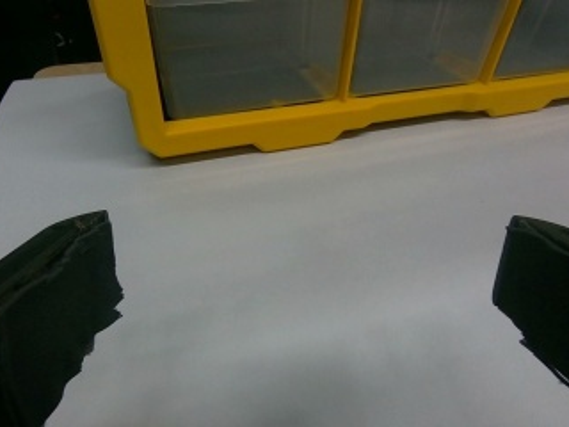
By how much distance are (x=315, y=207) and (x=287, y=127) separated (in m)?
0.064

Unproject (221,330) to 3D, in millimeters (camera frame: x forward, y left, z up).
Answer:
(154, 26, -47)

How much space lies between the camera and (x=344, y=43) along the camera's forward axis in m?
0.241

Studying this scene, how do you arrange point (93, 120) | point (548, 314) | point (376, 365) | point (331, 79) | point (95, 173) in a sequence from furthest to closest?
point (93, 120) → point (331, 79) → point (95, 173) → point (376, 365) → point (548, 314)

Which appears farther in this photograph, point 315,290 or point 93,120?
point 93,120

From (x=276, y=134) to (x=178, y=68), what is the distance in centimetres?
7.2

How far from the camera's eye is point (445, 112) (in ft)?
1.032

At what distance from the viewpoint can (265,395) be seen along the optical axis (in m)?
0.135

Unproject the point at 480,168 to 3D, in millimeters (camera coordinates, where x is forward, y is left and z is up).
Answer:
(255, -127, 29)

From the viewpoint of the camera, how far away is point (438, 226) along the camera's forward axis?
209 mm

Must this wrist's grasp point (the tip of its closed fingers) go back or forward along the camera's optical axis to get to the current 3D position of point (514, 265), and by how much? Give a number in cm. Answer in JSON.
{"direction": "back", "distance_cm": 3.9}

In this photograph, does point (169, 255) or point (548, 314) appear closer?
point (548, 314)

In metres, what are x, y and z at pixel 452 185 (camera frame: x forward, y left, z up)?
(0.238, -0.102, 0.017)

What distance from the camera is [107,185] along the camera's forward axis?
222 mm

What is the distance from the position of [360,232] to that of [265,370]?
90mm

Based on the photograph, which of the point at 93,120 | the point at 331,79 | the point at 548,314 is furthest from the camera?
the point at 93,120

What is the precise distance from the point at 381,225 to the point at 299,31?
0.123 metres

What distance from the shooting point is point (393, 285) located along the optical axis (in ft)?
0.579

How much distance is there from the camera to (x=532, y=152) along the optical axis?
274 mm

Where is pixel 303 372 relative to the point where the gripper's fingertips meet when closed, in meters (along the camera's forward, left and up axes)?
(0.029, -0.002, -0.051)

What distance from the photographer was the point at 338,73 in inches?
9.99

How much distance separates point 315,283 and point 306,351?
34mm

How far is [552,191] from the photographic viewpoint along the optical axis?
0.239 m

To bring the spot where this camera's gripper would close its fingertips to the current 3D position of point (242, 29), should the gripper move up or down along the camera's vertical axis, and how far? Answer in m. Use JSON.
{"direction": "up", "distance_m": 0.111}

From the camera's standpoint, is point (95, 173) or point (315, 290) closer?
point (315, 290)

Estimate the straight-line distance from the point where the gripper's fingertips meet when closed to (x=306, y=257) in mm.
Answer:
75

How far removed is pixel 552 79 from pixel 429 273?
23.7cm
